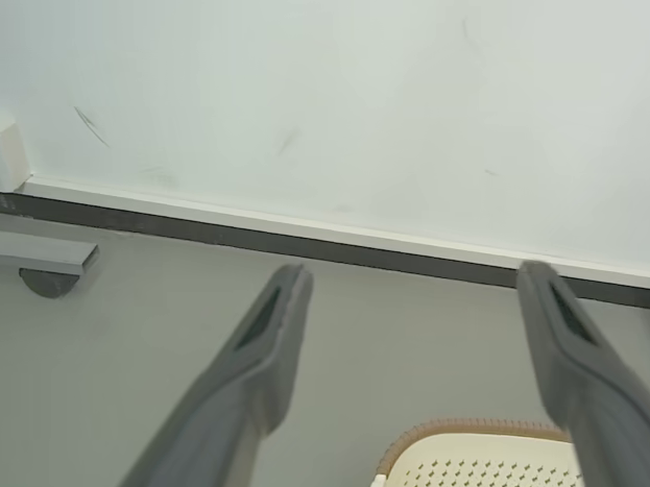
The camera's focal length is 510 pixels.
Operator: Could you estimate how far the spot at pixel (380, 415) is from the camera? (Unit: cm) A rough figure will do. Tell me briefly.
Robot: The depth is 61 centimetres.
Operator: Could you estimate how far the spot at pixel (346, 306) is from the camera? (Unit: cm) A rough figure will do. Tell me briefly.
Robot: The depth is 74 centimetres.
Operator: Could you estimate how far the spot at pixel (494, 65) is from the camera? (Unit: cm) A rough figure will do. Tell me briefly.
Robot: The depth is 59 centimetres.
